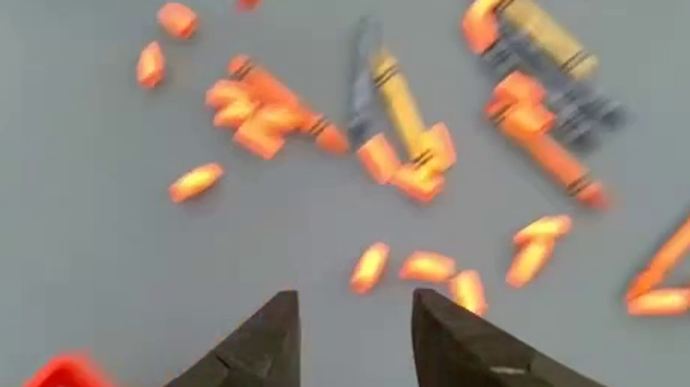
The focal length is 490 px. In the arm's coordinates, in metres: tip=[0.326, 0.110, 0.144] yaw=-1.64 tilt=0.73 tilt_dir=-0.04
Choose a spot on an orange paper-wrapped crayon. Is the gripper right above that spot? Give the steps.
Orange paper-wrapped crayon: pixel (460, 289)
Spot straight below the gripper: (338, 379)
Error right in the picture: about 0.066 m
Error up in the picture: about 0.046 m
Picture right, in the arm's axes = (cos(yaw), sin(yaw)) = (cos(-1.64), sin(-1.64)) = (-0.069, -0.998)
Picture up, in the arm's axes = (-sin(yaw), cos(yaw)) = (0.998, -0.069)
Move = error right * picture right + error up * picture up = 0.066 * (-0.069, -0.998) + 0.046 * (0.998, -0.069) = (0.041, -0.069) m
New position = tip + move = (0.326, 0.110) + (0.041, -0.069) = (0.367, 0.041) m
Distance to move = sqrt(0.041^2 + (-0.069)^2) = 0.080 m
Lined up (within 0.02 m)? 0.080 >= 0.02, so no
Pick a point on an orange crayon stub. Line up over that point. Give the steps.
Orange crayon stub: pixel (369, 266)
Spot straight below the gripper: (338, 379)
Error right in the picture: about 0.018 m
Error up in the picture: about 0.057 m
Picture right, in the arm's axes = (cos(yaw), sin(yaw)) = (cos(-1.64), sin(-1.64)) = (-0.069, -0.998)
Picture up, in the arm's axes = (-sin(yaw), cos(yaw)) = (0.998, -0.069)
Move = error right * picture right + error up * picture up = 0.018 * (-0.069, -0.998) + 0.057 * (0.998, -0.069) = (0.056, -0.022) m
New position = tip + move = (0.326, 0.110) + (0.056, -0.022) = (0.382, 0.088) m
Distance to move = sqrt(0.056^2 + (-0.022)^2) = 0.060 m
Lined up already (within 0.02 m)? 0.060 >= 0.02, so no
